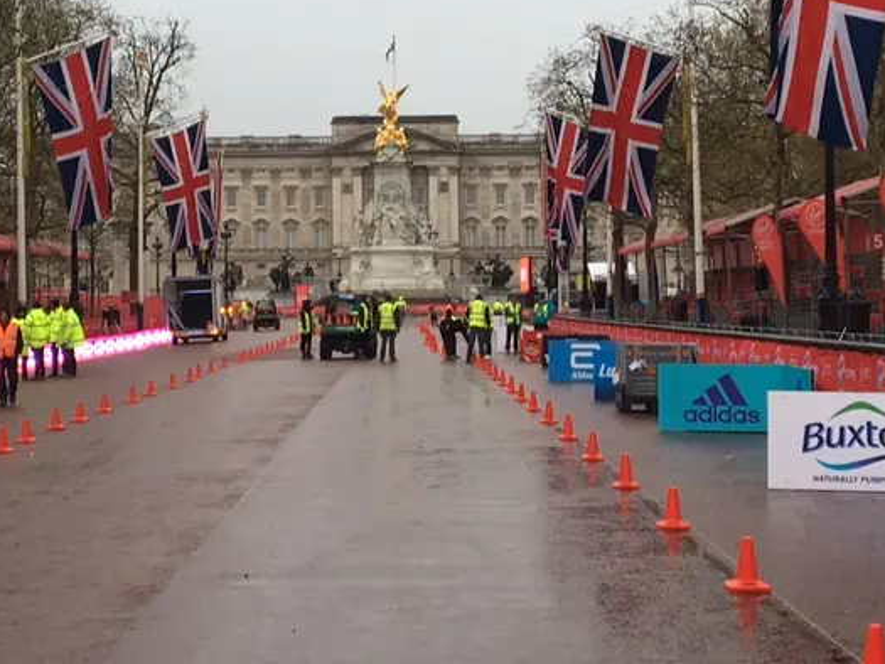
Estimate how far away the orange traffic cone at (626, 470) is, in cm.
1449.6
